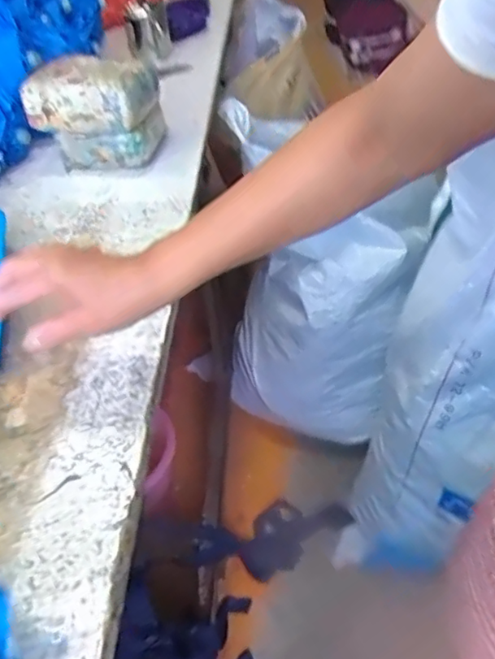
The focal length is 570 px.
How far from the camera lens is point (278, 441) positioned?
51.30 inches

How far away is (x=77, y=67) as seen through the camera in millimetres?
762

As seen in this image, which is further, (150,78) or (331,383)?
(331,383)

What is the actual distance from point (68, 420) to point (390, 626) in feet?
2.512

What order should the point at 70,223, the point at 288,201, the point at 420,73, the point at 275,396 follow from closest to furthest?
the point at 420,73
the point at 288,201
the point at 70,223
the point at 275,396

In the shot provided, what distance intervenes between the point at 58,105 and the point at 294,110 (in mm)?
845

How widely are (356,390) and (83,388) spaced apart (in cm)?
77.9

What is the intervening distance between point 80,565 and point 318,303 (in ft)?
2.568

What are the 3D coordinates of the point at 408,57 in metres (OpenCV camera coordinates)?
(0.105, -0.177, 0.381)

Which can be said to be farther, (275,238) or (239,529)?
(239,529)

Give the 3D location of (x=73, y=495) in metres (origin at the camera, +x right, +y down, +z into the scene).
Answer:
(-0.136, 0.129, 0.441)

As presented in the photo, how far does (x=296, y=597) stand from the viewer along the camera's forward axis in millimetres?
1105

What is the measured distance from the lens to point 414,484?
98.4 centimetres

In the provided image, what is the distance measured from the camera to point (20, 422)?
50.3 cm

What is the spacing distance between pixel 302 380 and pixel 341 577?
1.298ft

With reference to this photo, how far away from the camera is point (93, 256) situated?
43.5cm

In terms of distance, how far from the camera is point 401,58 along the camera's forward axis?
1.254 ft

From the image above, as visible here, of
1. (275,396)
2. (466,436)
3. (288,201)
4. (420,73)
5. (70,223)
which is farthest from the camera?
(275,396)

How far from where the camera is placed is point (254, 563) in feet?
3.770

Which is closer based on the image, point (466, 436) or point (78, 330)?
point (78, 330)

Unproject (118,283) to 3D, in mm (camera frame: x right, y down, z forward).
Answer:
(-95, -34, 423)

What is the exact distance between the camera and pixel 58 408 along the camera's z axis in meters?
0.506

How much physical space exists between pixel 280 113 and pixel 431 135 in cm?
112.7
